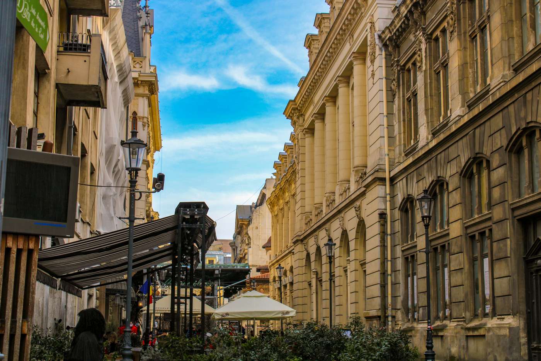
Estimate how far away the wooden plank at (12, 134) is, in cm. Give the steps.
Edges: (11, 121), (10, 147)
Real size: about 31.4 cm
Size in pixels = sqrt((11 - 10)^2 + (147 - 121)^2) = 26 px
Focal length: about 730 px
Depth = focal length * real size / size in pixels = 730 * 31.4 / 26 = 881.6 cm
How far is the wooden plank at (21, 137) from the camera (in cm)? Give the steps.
Edges: (22, 126), (21, 148)
Real size: about 28.4 cm
Size in pixels = sqrt((22 - 21)^2 + (148 - 126)^2) = 22 px
Depth = focal length * real size / size in pixels = 730 * 28.4 / 22 = 942.4 cm
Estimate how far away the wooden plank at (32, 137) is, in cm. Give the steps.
Edges: (33, 127), (31, 150)
Real size: about 29.4 cm
Size in pixels = sqrt((33 - 31)^2 + (150 - 127)^2) = 23 px
Depth = focal length * real size / size in pixels = 730 * 29.4 / 23 = 933.1 cm
